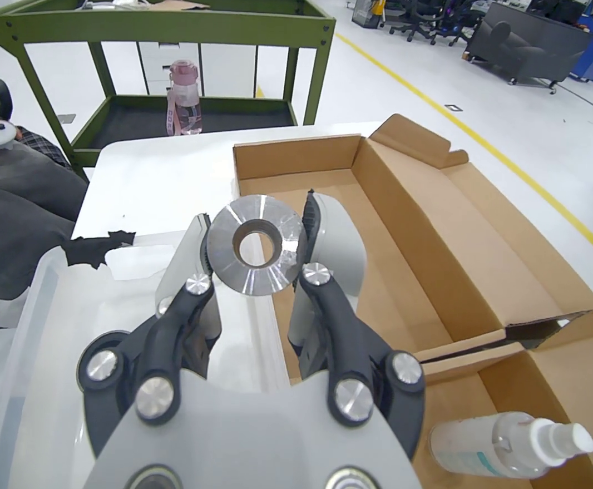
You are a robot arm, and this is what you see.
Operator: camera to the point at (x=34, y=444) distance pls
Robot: About 209 mm.
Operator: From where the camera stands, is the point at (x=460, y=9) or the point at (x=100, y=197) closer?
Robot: The point at (x=100, y=197).
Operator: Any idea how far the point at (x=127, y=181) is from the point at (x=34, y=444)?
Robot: About 349 mm.
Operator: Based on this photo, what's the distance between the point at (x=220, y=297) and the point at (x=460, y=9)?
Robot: About 4592 mm.
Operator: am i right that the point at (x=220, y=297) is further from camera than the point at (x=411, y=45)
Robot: No.
